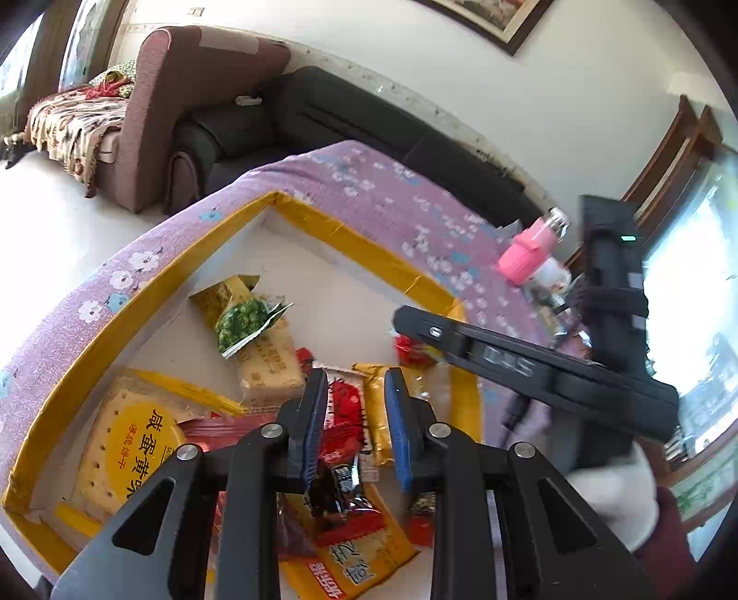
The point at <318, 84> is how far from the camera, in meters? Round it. 1.20 m
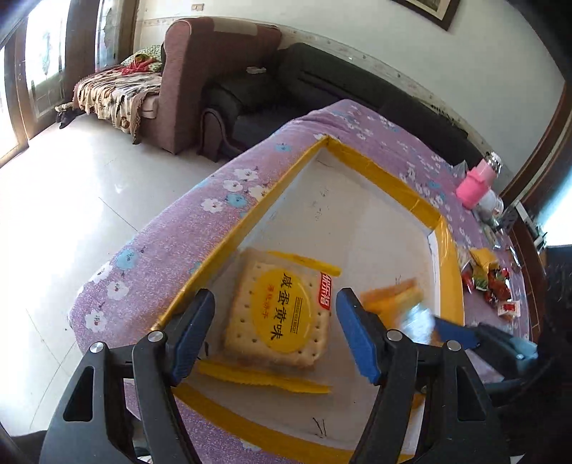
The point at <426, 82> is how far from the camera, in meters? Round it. 1.05 m
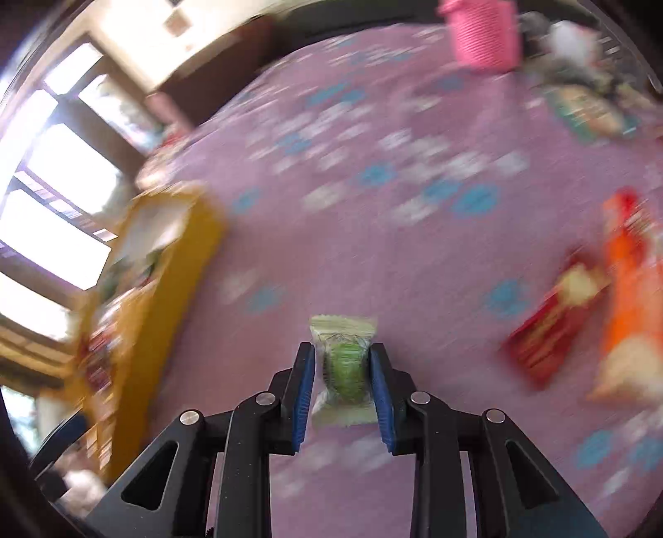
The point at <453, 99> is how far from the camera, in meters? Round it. 0.17 m
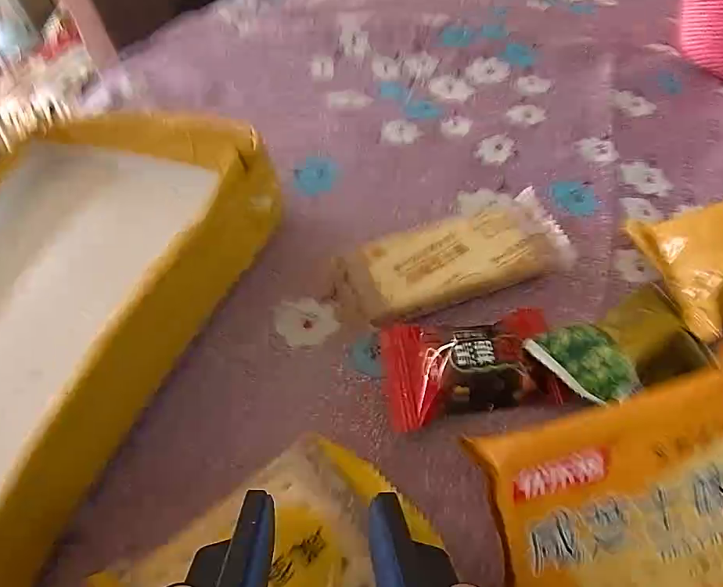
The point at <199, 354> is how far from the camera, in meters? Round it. 0.18 m
